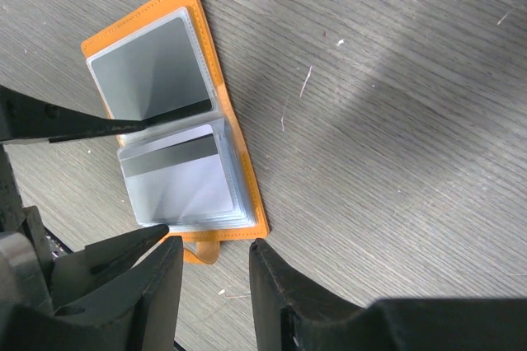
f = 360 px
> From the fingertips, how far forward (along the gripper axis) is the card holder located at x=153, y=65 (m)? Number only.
0.125
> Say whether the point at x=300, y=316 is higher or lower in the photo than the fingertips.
lower
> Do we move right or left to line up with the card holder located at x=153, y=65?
left
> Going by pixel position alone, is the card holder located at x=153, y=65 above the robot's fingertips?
yes
